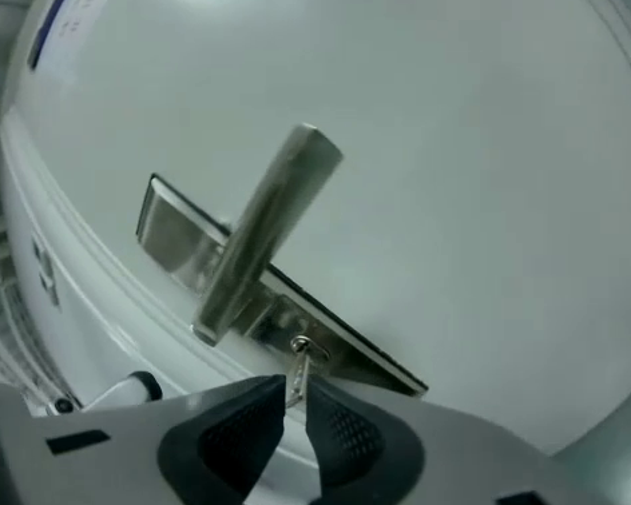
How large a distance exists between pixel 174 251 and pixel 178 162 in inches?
3.01

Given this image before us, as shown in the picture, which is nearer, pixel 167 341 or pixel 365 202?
pixel 365 202

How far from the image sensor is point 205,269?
15.1 centimetres

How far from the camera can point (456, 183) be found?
0.385ft

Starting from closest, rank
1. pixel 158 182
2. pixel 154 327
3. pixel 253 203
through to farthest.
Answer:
1. pixel 253 203
2. pixel 158 182
3. pixel 154 327

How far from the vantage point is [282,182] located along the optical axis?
0.065 meters

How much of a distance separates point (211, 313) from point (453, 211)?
0.515ft

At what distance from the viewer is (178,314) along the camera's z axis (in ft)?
0.616

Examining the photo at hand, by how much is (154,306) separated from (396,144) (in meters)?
0.278

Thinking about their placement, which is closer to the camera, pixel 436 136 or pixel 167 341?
pixel 436 136

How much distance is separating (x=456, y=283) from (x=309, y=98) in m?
0.162

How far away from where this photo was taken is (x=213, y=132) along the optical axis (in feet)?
0.420

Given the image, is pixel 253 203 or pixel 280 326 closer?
pixel 253 203

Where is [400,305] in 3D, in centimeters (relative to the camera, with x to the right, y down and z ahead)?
(6.6, 3.9, 14.7)

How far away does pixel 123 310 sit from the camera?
182 millimetres

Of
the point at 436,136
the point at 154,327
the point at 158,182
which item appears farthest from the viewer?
the point at 154,327

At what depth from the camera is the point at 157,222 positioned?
14.6 centimetres

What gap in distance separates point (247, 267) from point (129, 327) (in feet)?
0.823

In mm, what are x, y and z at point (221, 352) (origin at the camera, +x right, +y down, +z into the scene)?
(-105, 111, 194)

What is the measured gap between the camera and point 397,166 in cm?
12.1

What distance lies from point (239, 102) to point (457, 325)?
236 millimetres

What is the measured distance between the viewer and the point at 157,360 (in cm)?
18.8

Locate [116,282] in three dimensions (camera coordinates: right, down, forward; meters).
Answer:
(-0.248, 0.031, 0.182)
